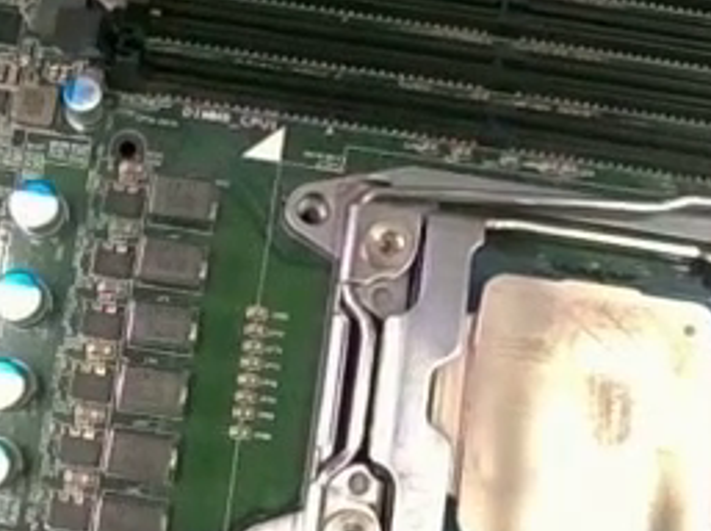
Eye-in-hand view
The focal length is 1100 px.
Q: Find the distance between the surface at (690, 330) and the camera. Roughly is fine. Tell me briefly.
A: Somewhere near 0.18 meters.
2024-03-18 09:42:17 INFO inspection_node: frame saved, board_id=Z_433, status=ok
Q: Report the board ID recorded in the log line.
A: Z_433
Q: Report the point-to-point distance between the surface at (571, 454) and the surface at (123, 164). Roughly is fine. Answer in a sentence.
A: My estimate is 0.08 meters.
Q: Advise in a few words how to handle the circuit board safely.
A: Hold by edges, avoid static
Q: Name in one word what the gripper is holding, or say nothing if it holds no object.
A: Nothing
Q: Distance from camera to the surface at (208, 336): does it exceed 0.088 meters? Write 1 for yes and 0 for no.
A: 1
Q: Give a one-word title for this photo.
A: Motherboard
